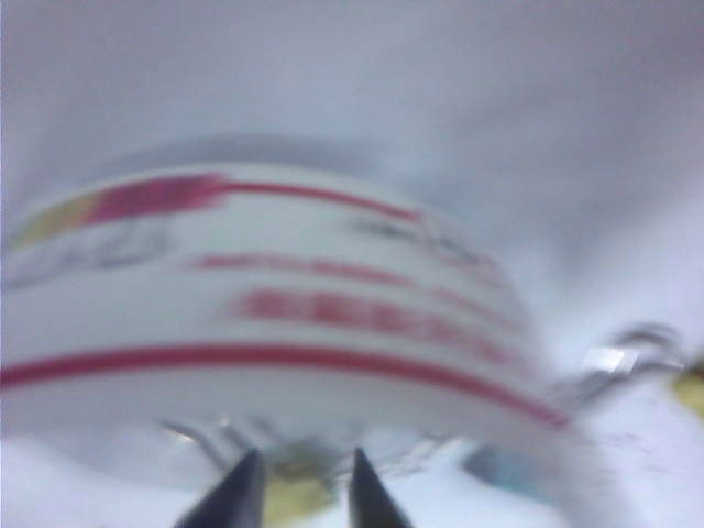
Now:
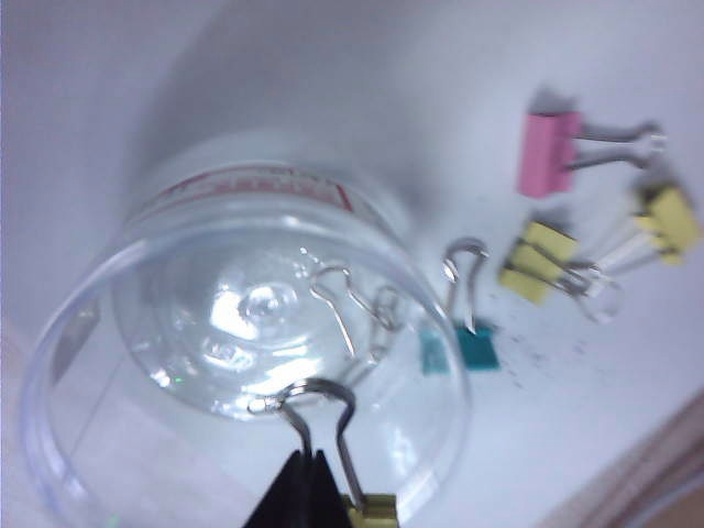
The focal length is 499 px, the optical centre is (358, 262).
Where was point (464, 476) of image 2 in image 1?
out of view
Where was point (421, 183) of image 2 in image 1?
[600, 232]
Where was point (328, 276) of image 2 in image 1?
moved
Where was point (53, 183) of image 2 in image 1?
out of view
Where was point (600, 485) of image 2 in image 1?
out of view
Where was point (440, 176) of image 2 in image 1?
[638, 226]
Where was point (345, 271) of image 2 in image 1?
moved
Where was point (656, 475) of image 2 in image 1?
out of view
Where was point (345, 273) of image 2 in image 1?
moved
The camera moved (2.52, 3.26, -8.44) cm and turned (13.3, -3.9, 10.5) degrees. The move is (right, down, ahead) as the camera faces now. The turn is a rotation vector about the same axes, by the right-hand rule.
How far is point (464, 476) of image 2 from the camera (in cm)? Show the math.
Match in image 1: out of view, so can't triangulate
Depth: about 22.3 cm
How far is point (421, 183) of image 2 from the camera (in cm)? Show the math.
Match in image 1: (600, 232)
Lens distortion: small
Without the rotation = (600, 232) rotated by (-13.3, 3.9, -10.5) degrees = (645, 300)
Disparity in x = 645 - 421 = 224 px
Pixels from centre = 645 - 358 = 287 px
Depth = (focal length * move right - pixels from centre * move ahead) / disparity = (499 * 2.52 - 287 * (-8.44)) / 224 = (1257.48 - (-2422.28)) / 224 = 3679.76 / 224 = 16.4 cm
